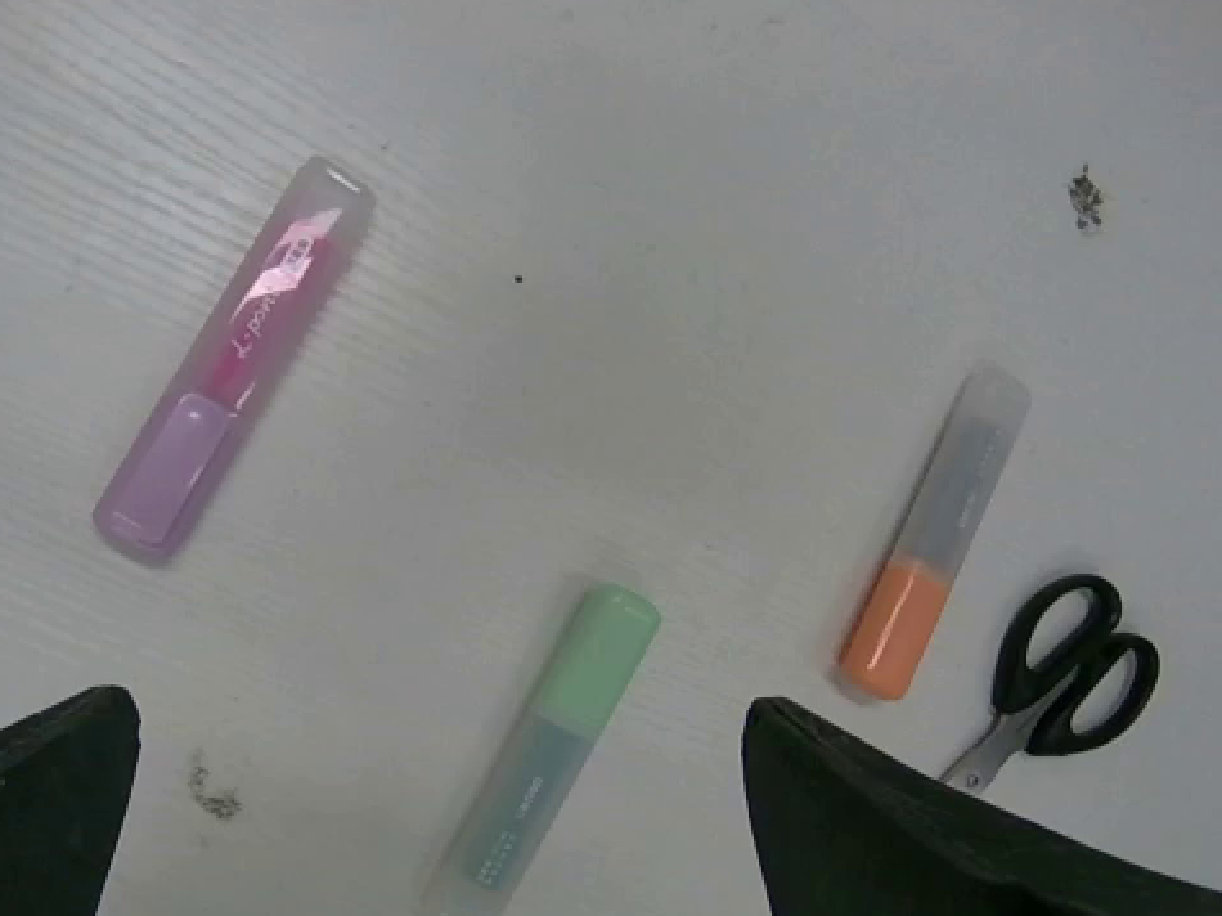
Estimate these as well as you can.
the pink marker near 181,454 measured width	2.2 centimetres
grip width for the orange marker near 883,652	2.2 centimetres
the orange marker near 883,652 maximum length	11.7 centimetres
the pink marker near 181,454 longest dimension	11.7 centimetres
